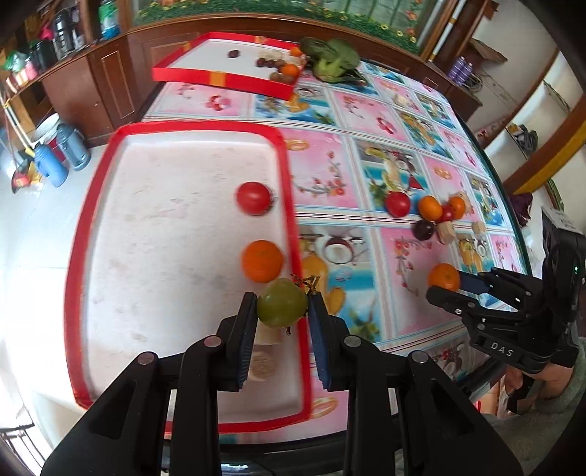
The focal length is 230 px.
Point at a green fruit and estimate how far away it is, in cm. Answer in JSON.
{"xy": [281, 303], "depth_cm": 10.7}
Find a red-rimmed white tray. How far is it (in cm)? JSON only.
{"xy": [155, 276], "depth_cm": 17.3}
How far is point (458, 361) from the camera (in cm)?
18.7
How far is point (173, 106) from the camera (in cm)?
26.5
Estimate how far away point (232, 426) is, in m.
0.123
